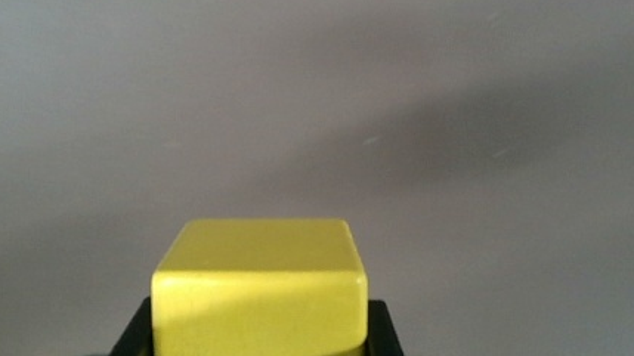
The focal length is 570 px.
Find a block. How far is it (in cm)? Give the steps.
Location: (259, 299)
Edge pixels: (156, 347), (363, 344)
Size in pixels = sqrt((363 - 156)**2 + (347 - 344)**2) = 207 px
Real size ~ 4.8 cm
Depth = focal length * real size / size in pixels = 570 * 4.8 / 207 = 13.2 cm
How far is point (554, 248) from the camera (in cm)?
40.9
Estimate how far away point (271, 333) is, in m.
0.132
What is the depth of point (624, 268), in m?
0.417
